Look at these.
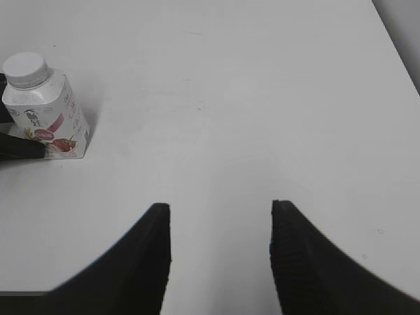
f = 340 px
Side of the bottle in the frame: left.
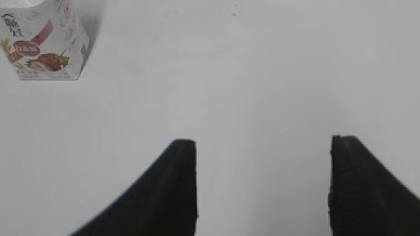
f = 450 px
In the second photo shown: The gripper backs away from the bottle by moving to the right.
